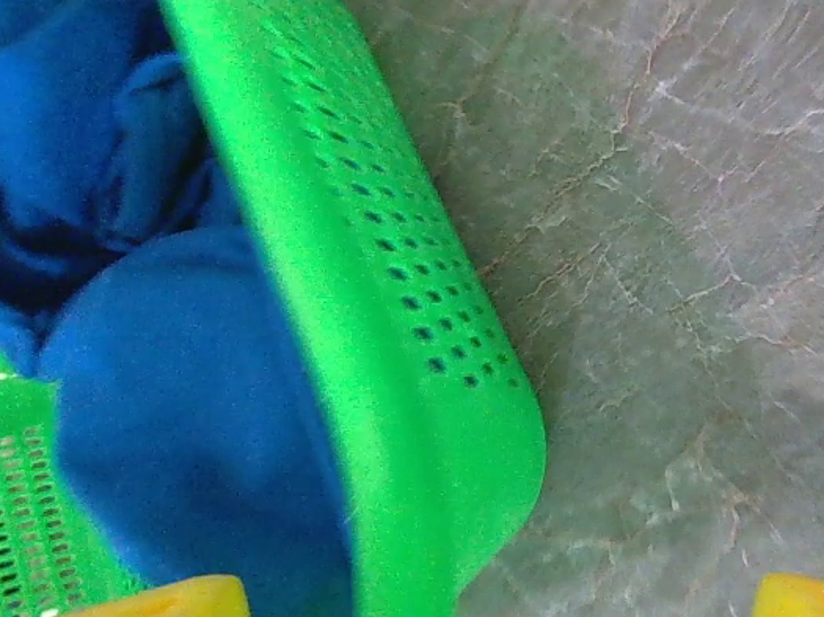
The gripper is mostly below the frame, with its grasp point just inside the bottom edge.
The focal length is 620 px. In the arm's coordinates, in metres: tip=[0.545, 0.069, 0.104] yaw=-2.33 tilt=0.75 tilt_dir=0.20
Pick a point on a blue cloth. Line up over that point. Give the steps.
Blue cloth: at (132, 297)
Going straight down, the gripper lands at: (498, 602)
Offset right in the picture: about -0.119 m
Offset up in the picture: about 0.051 m
Picture right, in the arm's axes = (cos(yaw), sin(yaw)) = (cos(-2.33), sin(-2.33)) = (-0.688, -0.725)
Picture up, in the arm's axes = (-sin(yaw), cos(yaw)) = (0.725, -0.688)
Move = offset right * picture right + offset up * picture up = -0.119 * (-0.688, -0.725) + 0.051 * (0.725, -0.688) = (0.119, 0.051) m
Goal = tip + move = (0.545, 0.069) + (0.119, 0.051) = (0.664, 0.120) m
Distance to move = sqrt(0.119^2 + 0.051^2) = 0.129 m
Lined up already (within 0.02 m)? 0.129 >= 0.02, so no
